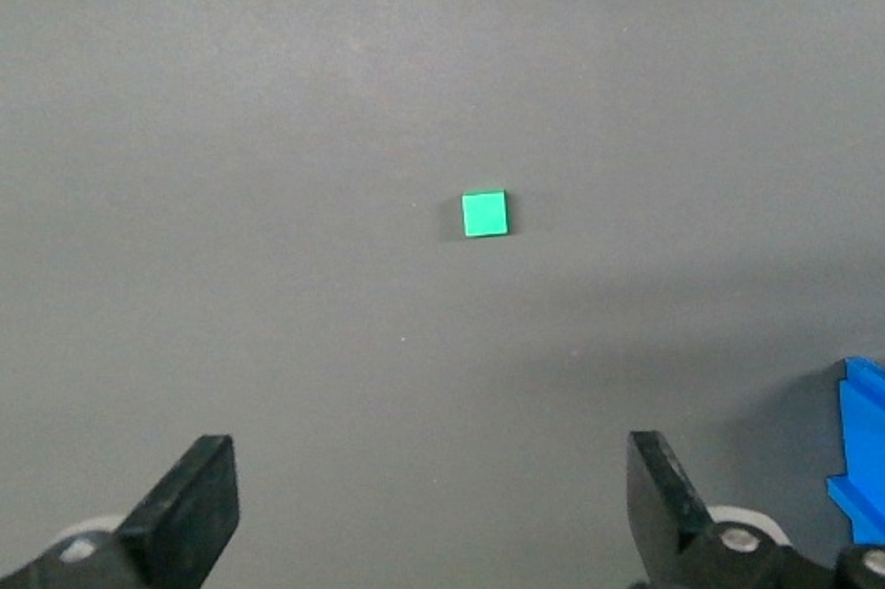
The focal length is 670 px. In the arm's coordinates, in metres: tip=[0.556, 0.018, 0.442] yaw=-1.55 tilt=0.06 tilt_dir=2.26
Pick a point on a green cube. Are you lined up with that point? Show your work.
Green cube: pixel (484, 207)
Going straight down, the gripper lands at: (486, 235)
Error right in the picture ≈ -0.001 m
Error up in the picture ≈ 0.025 m
Picture right, in the arm's axes = (cos(yaw), sin(yaw)) = (cos(-1.55), sin(-1.55)) = (0.021, -1.000)
Picture up, in the arm's axes = (-sin(yaw), cos(yaw)) = (1.000, 0.021)
Move = error right × picture right + error up × picture up = -0.001 × (0.021, -1.000) + 0.025 × (1.000, 0.021) = (0.025, 0.002) m
Goal = tip + move = (0.556, 0.018) + (0.025, 0.002) = (0.581, 0.020) m
Distance to move = √(0.025² + 0.002²) = 0.025 m
Lined up (within 0.02 m)? 0.025 ≥ 0.02, so no
